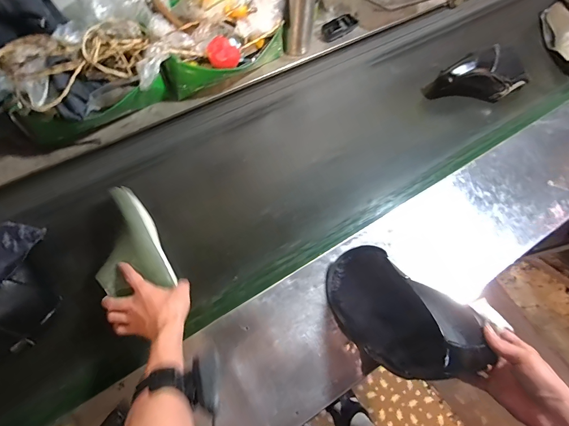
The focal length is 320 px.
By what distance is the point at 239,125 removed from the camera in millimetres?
853

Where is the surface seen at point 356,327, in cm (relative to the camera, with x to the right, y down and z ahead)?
(12.8, 20.6, 57.5)

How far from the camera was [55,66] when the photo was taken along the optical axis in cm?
61.8

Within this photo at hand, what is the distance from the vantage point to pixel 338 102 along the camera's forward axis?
0.926 meters

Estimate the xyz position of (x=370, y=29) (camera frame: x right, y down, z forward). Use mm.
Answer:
(268, -576, 1006)

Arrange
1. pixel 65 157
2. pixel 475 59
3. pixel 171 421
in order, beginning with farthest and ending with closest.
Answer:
1. pixel 475 59
2. pixel 65 157
3. pixel 171 421

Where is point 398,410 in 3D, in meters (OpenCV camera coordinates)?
(0.448, 0.776, 1.263)

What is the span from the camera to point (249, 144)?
2.726 ft

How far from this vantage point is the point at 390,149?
2.978 feet

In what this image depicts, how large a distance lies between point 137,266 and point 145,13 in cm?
56.2

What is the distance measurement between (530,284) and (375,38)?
1.252 metres

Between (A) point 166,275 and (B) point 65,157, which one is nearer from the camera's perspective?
(A) point 166,275

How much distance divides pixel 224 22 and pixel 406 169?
59.5 centimetres

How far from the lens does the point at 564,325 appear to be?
1.349 metres

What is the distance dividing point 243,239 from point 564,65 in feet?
3.658

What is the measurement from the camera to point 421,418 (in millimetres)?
1241

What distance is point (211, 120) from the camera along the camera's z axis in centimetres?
86.7

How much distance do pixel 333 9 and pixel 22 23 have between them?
0.789 meters

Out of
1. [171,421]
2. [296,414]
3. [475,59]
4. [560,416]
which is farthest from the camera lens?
[475,59]

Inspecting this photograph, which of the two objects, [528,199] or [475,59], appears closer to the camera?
[528,199]

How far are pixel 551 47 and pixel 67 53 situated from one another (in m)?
1.356

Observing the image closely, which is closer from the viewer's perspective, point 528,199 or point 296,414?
point 296,414

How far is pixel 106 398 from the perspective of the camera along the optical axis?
1.677 ft
